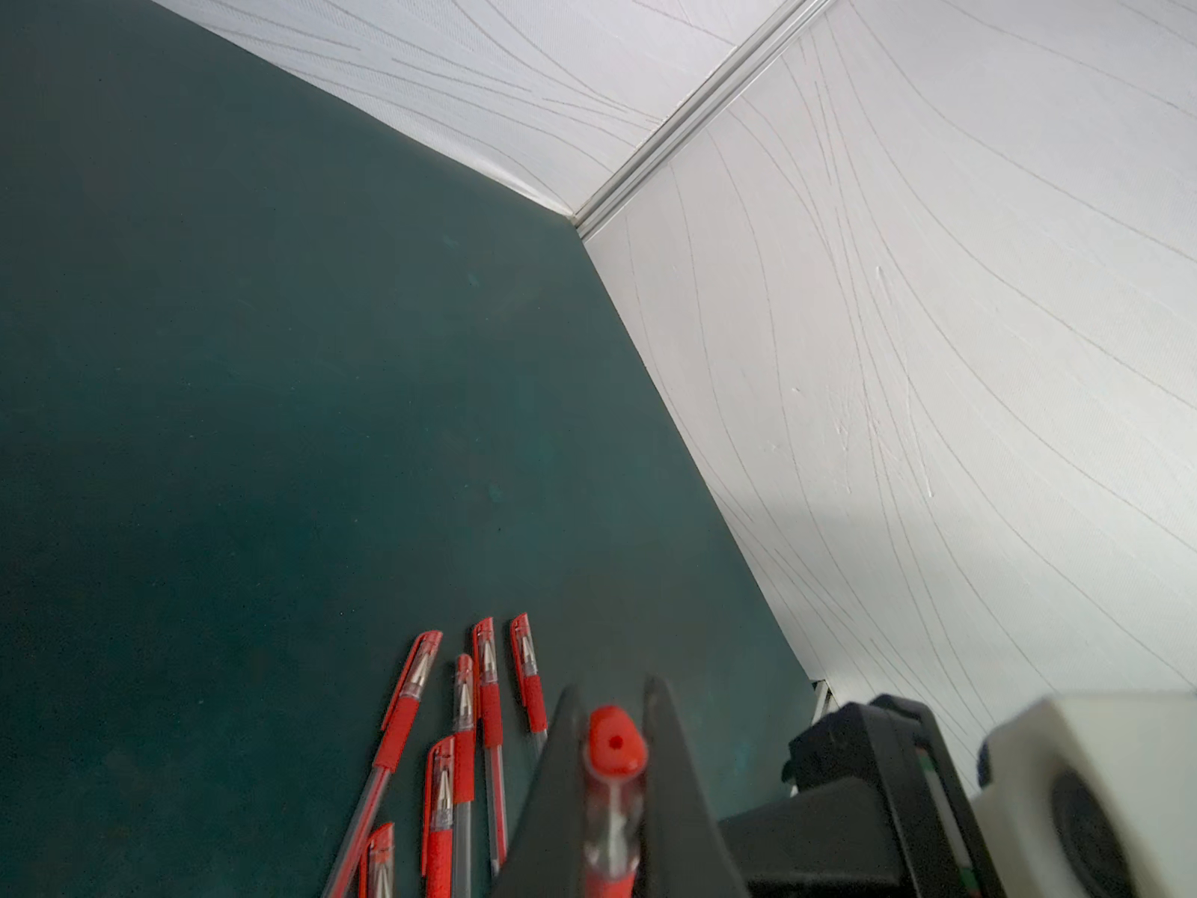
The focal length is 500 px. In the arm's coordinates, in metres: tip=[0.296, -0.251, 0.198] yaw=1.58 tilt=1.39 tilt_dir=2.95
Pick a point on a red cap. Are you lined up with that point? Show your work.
Red cap: pixel (618, 753)
Going straight down, the gripper lands at: (229, 858)
Gap right in the picture ≈ -0.012 m, ignoring height (the point only appears right of the landing spot because of the viewpoint)
Gap up in the picture ≈ -0.011 m, ignoring height (the point only appears above the landing spot because of the viewpoint)
Picture right, in the arm's axes = (cos(yaw), sin(yaw)) = (cos(1.58), sin(1.58)) = (-0.009, 1.000)
Picture up, in the arm's axes = (-sin(yaw), cos(yaw)) = (-1.000, -0.009)
Move = gap right · picture right + gap up · picture up = -0.012 · (-0.009, 1.000) + (-0.011) · (-1.000, -0.009) = (0.011, -0.012) m
New position = tip + move = (0.296, -0.251) + (0.011, -0.012) = (0.307, -0.263) m
Distance to move = √(0.011² + (-0.012)²) = 0.016 m
Lined up (within 0.02 m)? 0.016 < 0.02, so yes
